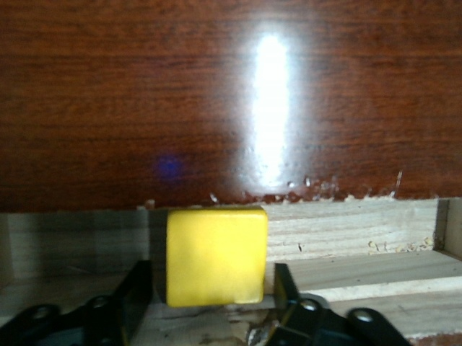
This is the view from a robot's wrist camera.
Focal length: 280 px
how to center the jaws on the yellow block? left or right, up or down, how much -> Right 2 mm, up 28 mm
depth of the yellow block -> Roughly 136 mm
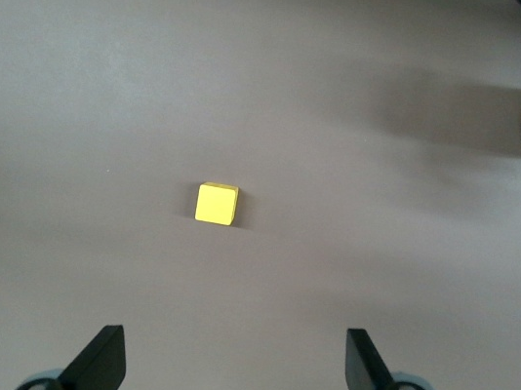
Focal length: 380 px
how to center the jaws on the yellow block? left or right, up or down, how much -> Left 49 mm, up 15 mm
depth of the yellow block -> Roughly 514 mm
